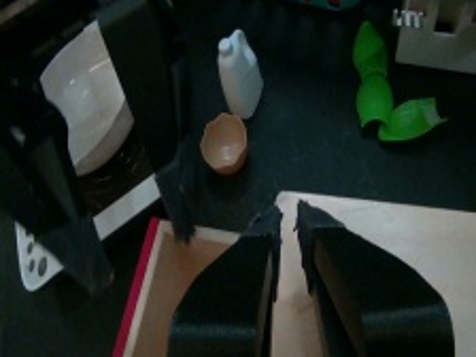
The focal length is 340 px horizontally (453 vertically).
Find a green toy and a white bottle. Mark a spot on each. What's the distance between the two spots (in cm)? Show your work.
Green toy: pixel (413, 120), depth ~ 27.9 cm
White bottle: pixel (241, 77), depth ~ 29.1 cm
Offset across the image ~ 14.8 cm
Depth offset = 29.1 - 27.9 = 1.2 cm
Distance = sqrt(offset across the image**2 + depth offset**2) = sqrt(14.8**2 + 1.2**2) = 14.8 cm
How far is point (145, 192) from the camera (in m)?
0.295
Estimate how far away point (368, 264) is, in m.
0.089
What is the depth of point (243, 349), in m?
0.071
